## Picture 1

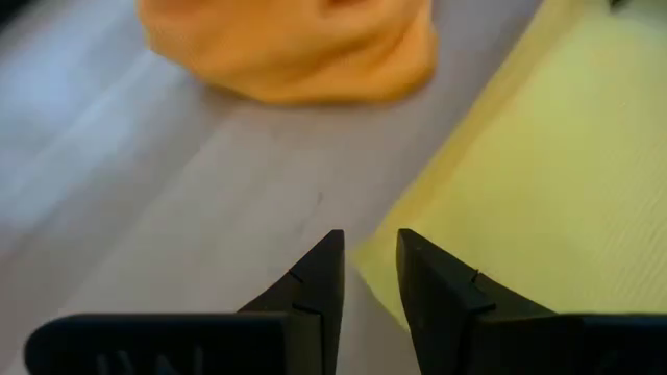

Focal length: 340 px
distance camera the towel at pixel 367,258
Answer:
approx. 13.8 centimeters
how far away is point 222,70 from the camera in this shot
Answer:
approx. 17.0 centimeters
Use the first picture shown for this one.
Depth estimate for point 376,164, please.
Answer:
approx. 15.6 centimeters
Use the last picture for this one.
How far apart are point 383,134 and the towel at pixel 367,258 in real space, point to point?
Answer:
approx. 6.1 centimeters
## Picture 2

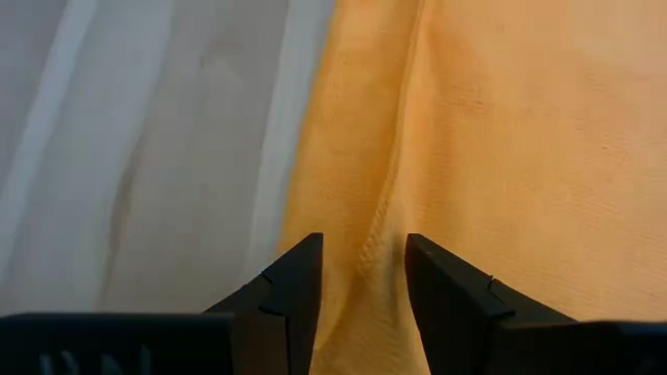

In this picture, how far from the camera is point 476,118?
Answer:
approx. 13.0 centimeters
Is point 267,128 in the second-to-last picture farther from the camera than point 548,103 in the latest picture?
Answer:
yes
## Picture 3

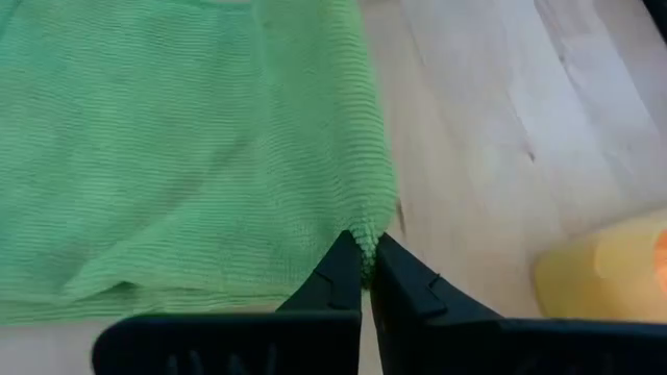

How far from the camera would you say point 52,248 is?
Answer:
approx. 13.6 centimeters
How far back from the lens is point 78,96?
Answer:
approx. 15.6 centimeters
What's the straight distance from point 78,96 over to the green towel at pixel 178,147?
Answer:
approx. 5.4 centimeters
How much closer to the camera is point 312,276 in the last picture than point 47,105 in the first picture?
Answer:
13.9 centimeters
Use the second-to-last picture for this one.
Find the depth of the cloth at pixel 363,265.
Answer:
approx. 11.4 centimeters
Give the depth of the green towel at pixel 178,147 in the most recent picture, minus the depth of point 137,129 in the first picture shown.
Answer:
-3.6 centimeters
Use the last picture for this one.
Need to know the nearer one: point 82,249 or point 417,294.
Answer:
point 417,294
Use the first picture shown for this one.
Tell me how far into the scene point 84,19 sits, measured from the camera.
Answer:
approx. 24.9 centimeters
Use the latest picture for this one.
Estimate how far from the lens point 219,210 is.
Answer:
approx. 14.4 centimeters
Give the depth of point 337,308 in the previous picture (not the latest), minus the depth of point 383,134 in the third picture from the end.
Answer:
-5.0 centimeters
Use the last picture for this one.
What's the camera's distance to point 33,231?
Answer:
approx. 13.7 centimeters
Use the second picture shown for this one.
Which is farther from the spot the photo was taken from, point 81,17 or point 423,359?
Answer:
point 81,17
